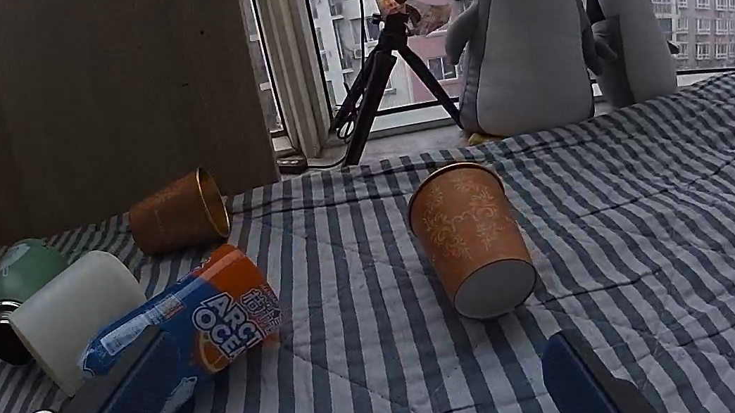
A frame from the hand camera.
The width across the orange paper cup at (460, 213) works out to 57mm.
